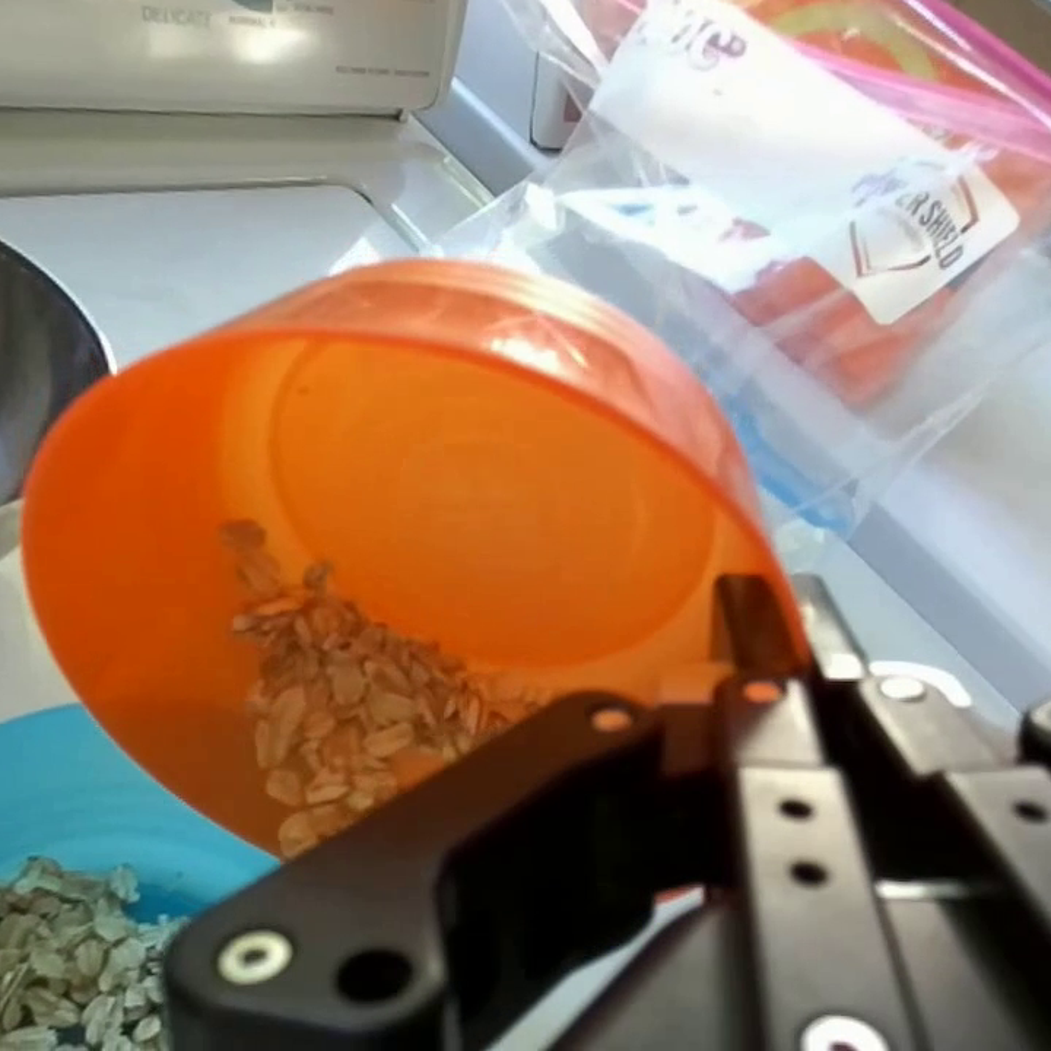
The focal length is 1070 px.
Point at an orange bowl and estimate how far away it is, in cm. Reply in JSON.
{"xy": [389, 513], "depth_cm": 19.5}
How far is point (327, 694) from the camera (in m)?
0.195
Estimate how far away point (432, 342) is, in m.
0.122
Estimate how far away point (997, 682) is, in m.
0.534
